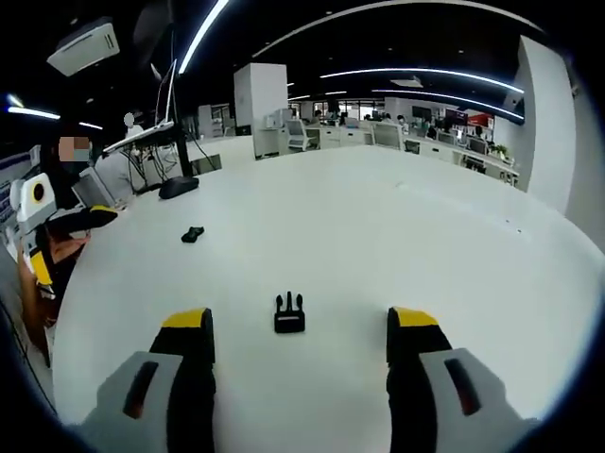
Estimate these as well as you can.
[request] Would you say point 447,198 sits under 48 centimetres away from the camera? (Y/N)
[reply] Y.
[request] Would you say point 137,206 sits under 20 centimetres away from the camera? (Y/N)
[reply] N.
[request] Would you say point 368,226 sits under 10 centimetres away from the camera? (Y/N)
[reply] N.
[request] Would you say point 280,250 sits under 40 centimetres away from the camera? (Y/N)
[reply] Y.
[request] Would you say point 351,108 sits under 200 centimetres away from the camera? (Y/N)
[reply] N.
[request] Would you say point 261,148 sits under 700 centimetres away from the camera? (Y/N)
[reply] Y.
